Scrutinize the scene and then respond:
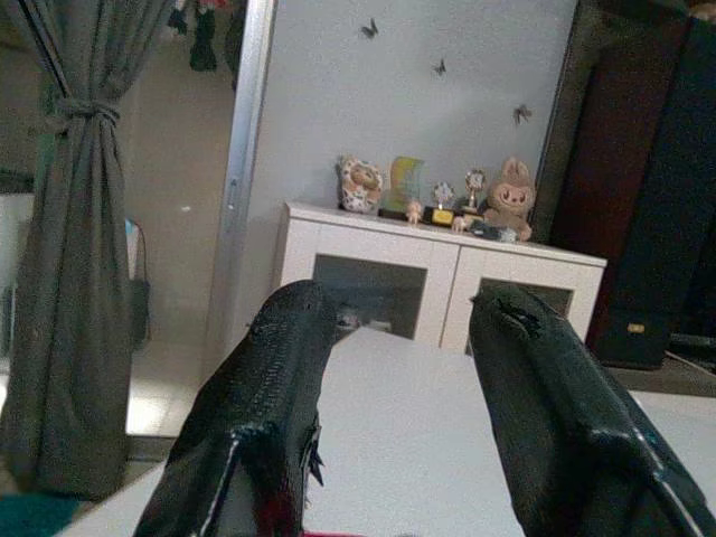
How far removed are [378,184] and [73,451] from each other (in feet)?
3.405

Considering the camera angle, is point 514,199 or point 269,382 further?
point 514,199

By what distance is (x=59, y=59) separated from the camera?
38.64 inches

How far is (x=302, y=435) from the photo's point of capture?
69 mm

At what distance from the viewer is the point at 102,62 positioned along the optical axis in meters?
1.001

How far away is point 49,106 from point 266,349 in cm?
128.3

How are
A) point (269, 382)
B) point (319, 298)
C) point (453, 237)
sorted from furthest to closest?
1. point (453, 237)
2. point (319, 298)
3. point (269, 382)

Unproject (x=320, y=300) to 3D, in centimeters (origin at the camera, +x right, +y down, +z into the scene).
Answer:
(-0.8, 0.6, 8.8)

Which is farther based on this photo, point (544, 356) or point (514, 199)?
point (514, 199)

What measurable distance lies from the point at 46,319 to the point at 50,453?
0.353 meters

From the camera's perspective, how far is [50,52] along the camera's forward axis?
96.9 cm

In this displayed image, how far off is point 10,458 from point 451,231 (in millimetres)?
1216

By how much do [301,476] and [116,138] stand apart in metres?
1.163

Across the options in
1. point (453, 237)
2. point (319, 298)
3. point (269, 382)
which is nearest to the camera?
point (269, 382)

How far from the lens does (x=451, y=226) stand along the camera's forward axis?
1244 millimetres

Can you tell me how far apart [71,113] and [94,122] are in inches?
2.01

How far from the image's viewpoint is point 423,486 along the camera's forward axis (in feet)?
1.236

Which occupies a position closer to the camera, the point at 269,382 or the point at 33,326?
the point at 269,382

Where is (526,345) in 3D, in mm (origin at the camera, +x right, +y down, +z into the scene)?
(27, 12, 72)

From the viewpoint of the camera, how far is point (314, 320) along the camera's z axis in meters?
0.080

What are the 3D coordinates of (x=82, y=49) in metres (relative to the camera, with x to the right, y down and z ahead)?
(-0.617, -0.490, 0.985)

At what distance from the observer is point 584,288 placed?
1043mm

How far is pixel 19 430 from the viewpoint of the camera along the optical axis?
1075mm
